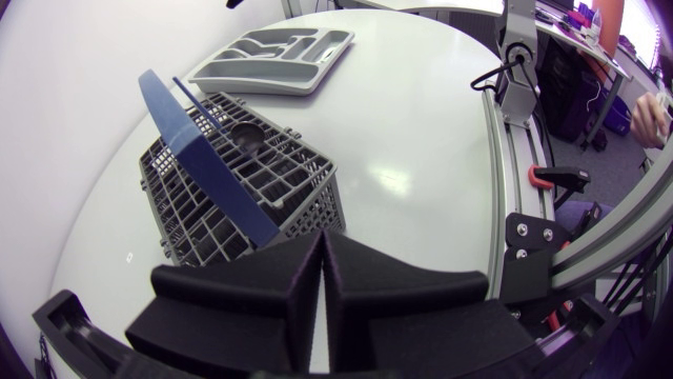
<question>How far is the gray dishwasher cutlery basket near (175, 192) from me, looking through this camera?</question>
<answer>19.6 centimetres</answer>
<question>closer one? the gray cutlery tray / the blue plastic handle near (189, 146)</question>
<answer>The blue plastic handle</answer>
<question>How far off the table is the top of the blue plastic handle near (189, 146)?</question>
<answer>21.9 centimetres</answer>
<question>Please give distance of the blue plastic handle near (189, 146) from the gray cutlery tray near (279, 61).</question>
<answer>44.9 centimetres</answer>
